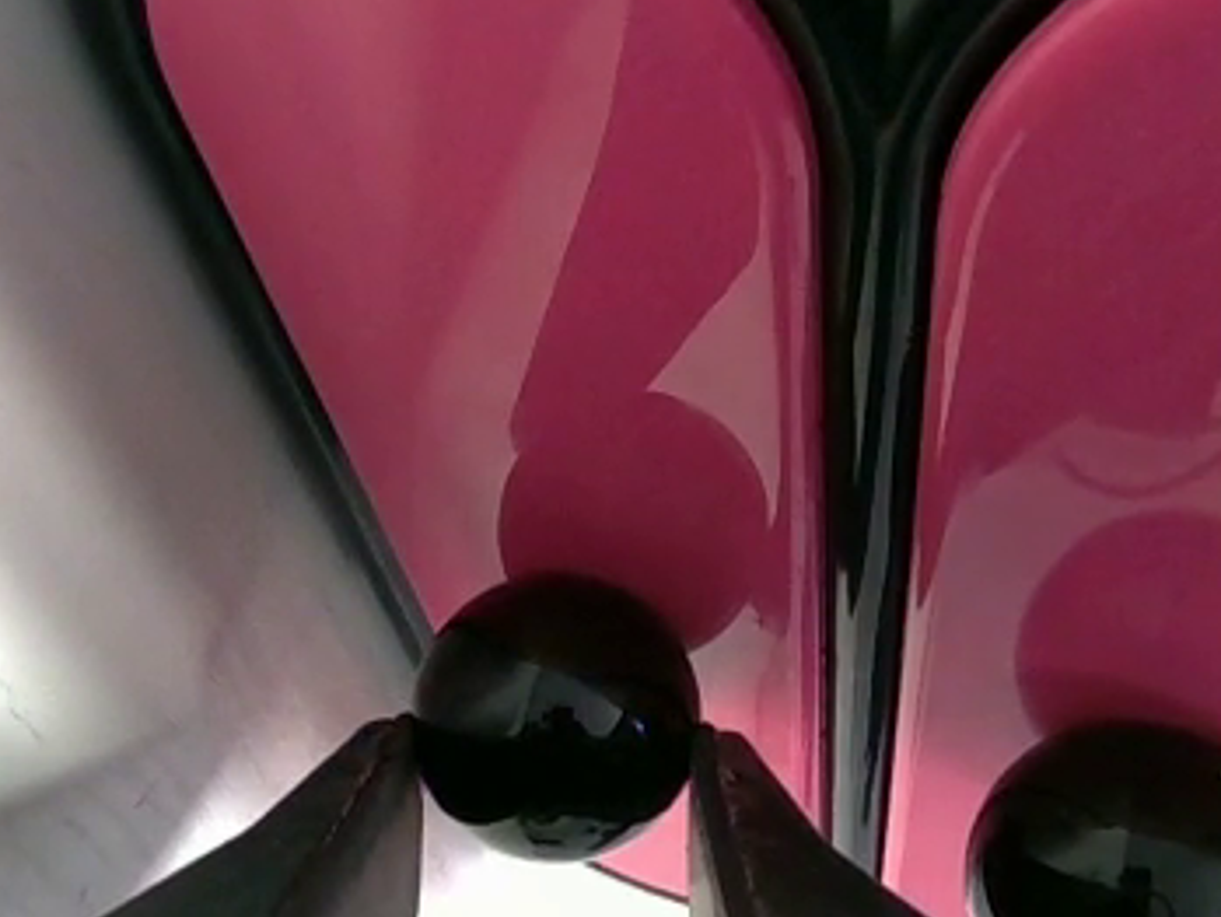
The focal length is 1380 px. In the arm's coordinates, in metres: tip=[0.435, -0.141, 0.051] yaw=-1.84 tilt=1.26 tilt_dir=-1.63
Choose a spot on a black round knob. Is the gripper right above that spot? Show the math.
Black round knob: pixel (554, 708)
Going straight down, the gripper lands at: (271, 688)
Offset right in the image ≈ -0.008 m (as if seen from straight overhead; perspective puts the point's pixel right of the landing spot)
Offset up in the image ≈ 0.014 m
Image right, in the arm's axes = (cos(yaw), sin(yaw)) = (cos(-1.84), sin(-1.84)) = (-0.266, -0.964)
Image up, in the arm's axes = (-sin(yaw), cos(yaw)) = (0.964, -0.266)
Move = offset right * image right + offset up * image up = -0.008 * (-0.266, -0.964) + 0.014 * (0.964, -0.266) = (0.016, 0.004) m
Target = tip + move = (0.435, -0.141) + (0.016, 0.004) = (0.451, -0.137) m
Length of the move = sqrt(0.016^2 + 0.004^2) = 0.016 m
Lined up (within 0.02 m)? 0.016 < 0.02, so yes
